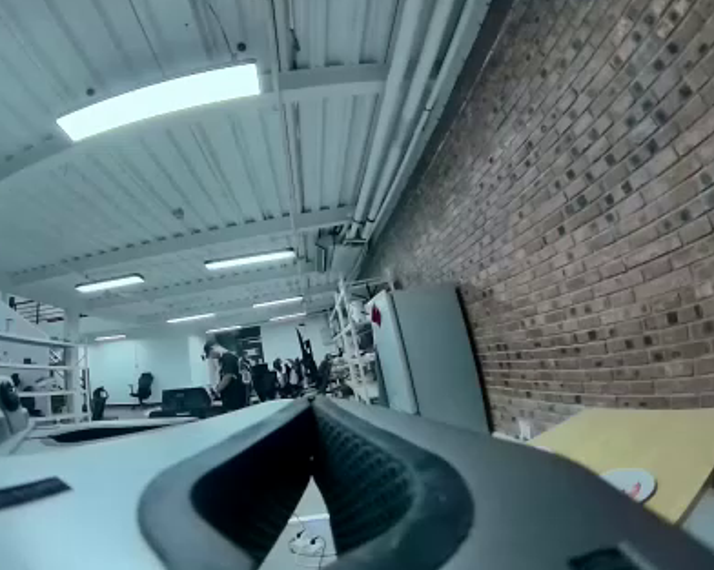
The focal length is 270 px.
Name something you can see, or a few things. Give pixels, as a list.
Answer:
- table (673, 439)
- plate (629, 487)

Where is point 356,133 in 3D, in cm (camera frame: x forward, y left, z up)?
(213.9, -1.9, 128.6)

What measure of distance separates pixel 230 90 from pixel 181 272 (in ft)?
10.077

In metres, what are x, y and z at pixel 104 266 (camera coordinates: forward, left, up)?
(2.695, 3.290, 0.179)

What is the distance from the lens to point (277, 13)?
3.427 ft

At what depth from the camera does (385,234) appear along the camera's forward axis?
10.972ft

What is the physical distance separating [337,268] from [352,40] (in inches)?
116.63

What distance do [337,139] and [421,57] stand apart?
1.092 metres

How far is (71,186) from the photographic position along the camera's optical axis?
1.572 m

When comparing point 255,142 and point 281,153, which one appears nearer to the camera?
point 255,142

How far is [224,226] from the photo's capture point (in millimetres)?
3065

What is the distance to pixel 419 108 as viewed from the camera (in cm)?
158.4

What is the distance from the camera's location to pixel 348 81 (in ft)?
4.865

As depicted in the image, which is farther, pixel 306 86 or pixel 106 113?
pixel 306 86

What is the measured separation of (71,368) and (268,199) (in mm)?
4114

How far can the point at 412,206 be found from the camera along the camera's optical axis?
2.460m

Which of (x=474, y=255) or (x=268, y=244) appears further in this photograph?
(x=268, y=244)

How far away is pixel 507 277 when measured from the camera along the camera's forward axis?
154.2 cm
